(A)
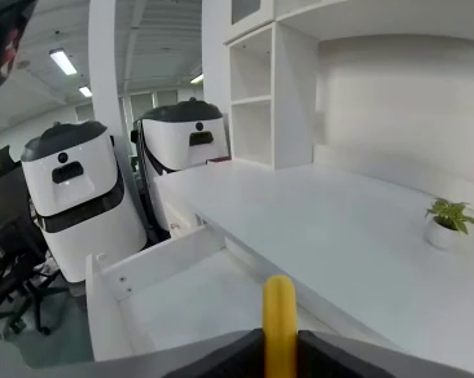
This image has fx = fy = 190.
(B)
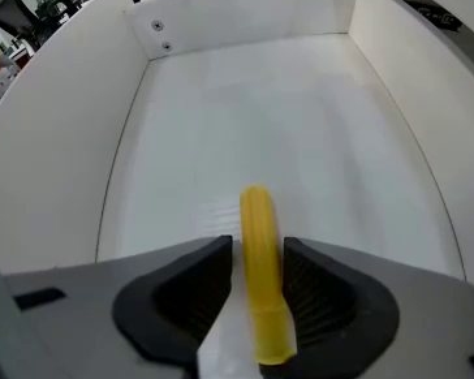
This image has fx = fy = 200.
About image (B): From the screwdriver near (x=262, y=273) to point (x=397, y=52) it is 0.217 m.
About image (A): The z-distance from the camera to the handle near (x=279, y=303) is 0.095 m.
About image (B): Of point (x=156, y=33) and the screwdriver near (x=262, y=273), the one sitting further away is point (x=156, y=33).
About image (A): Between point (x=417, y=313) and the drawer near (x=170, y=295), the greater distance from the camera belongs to the drawer near (x=170, y=295).
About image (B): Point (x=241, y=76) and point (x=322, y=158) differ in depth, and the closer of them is point (x=322, y=158).
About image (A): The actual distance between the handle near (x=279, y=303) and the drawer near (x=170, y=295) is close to 0.352 m.
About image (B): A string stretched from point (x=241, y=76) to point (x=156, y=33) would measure 0.134 m.
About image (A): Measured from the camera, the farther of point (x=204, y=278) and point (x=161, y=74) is point (x=161, y=74).
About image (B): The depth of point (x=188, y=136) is 0.174 m.
